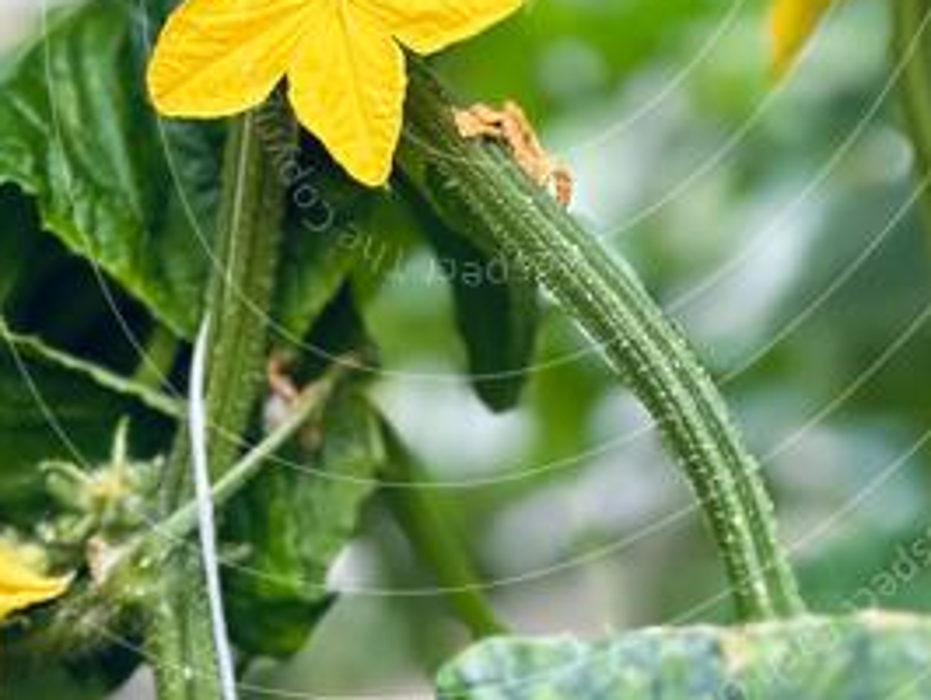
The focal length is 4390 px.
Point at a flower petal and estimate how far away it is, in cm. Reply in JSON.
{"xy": [351, 89], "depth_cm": 49.7}
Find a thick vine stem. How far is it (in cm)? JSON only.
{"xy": [614, 337], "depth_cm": 48.6}
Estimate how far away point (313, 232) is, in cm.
54.9
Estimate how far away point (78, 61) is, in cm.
55.9
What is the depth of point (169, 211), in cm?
55.3
